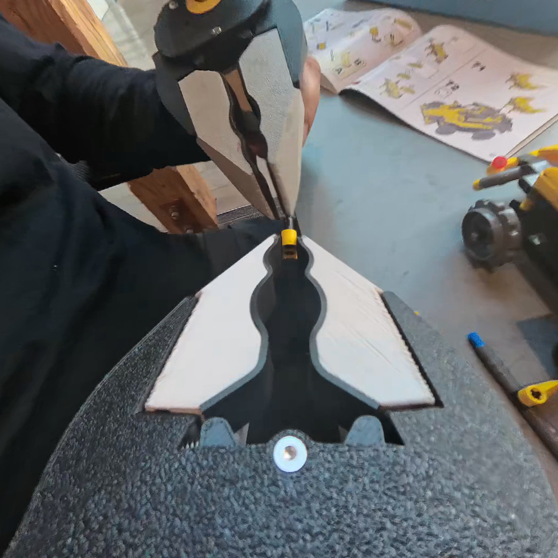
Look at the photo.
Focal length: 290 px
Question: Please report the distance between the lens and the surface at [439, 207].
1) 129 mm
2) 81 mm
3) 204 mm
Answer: 3

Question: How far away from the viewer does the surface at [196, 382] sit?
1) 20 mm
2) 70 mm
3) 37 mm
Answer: 2

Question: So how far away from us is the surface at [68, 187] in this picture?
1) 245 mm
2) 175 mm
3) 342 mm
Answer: 1

